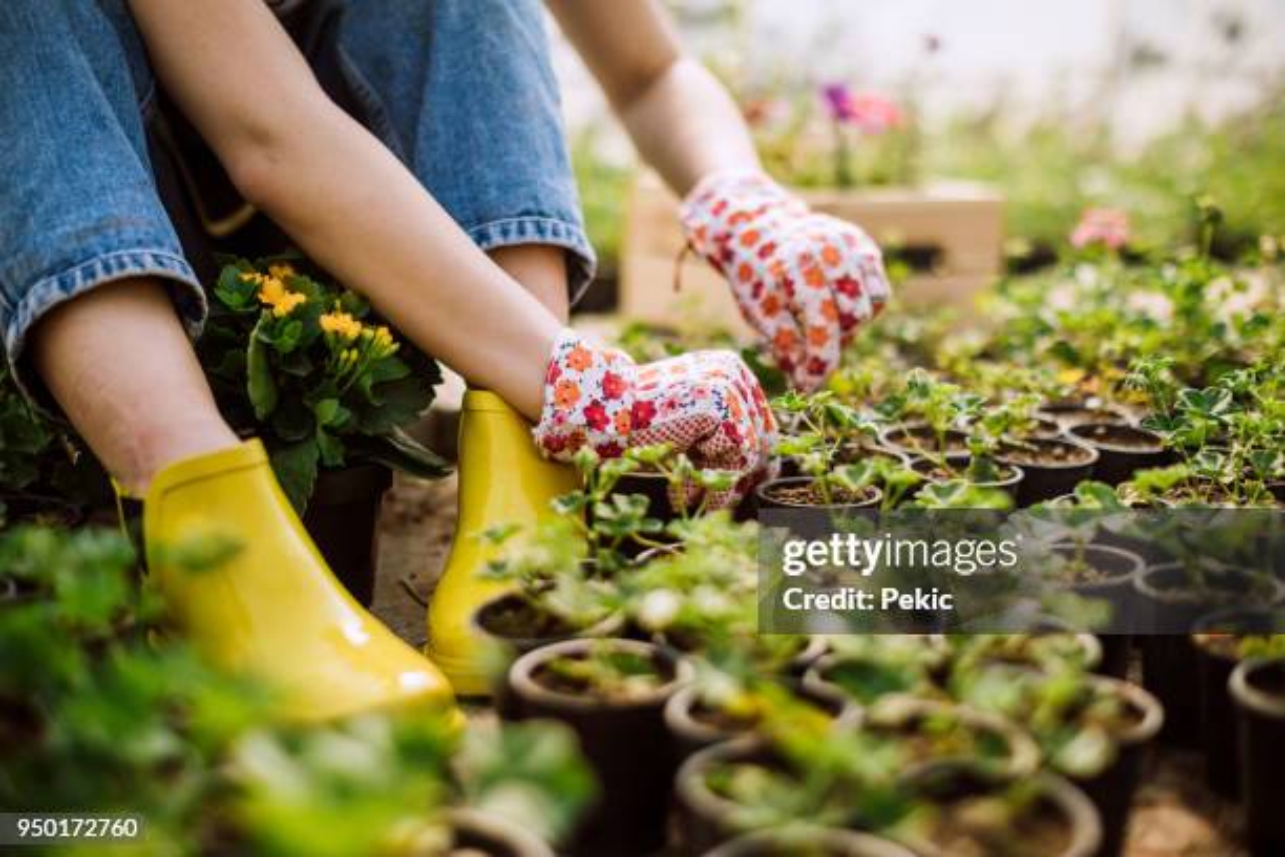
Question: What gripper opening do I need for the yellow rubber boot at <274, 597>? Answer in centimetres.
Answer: Approximately 8.7 centimetres.

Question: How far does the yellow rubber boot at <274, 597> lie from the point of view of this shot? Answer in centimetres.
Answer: 129.2 centimetres, roughly.

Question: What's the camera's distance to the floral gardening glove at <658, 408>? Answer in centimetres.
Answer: I'd estimate 145.4 centimetres.

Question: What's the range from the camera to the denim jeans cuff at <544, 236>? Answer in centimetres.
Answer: I'd say 156.1 centimetres.

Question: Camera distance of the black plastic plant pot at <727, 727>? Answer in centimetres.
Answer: About 115.8 centimetres from the camera.

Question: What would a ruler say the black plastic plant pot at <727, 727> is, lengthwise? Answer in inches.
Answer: 4.0 inches, roughly.

